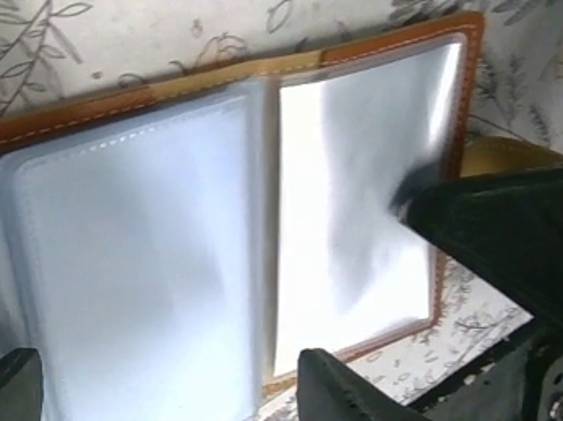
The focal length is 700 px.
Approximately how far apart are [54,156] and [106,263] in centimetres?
2.8

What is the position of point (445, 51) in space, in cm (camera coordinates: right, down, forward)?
(4.2, -4.2, 19.6)

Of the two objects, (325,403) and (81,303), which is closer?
(325,403)

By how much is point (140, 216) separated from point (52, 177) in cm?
2.3

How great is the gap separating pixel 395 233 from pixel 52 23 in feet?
0.39

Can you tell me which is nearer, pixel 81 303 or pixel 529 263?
pixel 81 303

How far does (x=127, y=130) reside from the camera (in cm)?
14.3

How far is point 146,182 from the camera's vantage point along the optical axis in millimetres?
150

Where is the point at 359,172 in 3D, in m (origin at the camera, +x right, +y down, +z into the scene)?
(0.020, -0.010, 0.195)

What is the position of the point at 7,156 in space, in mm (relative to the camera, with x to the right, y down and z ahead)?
(-52, -11, 128)

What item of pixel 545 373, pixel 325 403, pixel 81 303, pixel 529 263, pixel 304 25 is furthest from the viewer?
pixel 545 373

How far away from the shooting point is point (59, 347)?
0.484 ft

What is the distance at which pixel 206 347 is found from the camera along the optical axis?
17.7cm

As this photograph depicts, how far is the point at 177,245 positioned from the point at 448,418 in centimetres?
17.7

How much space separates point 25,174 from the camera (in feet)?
0.43

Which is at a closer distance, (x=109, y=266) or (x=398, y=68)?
(x=109, y=266)

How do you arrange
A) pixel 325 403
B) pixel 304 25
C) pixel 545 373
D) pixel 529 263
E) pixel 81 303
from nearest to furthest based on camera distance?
pixel 325 403 < pixel 81 303 < pixel 304 25 < pixel 529 263 < pixel 545 373

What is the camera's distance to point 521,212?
19.8 cm

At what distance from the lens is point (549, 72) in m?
0.24

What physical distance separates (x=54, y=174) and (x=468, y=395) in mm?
217

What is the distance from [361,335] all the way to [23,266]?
0.385ft

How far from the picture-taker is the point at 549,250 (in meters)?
0.20

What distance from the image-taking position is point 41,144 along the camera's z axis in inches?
5.23
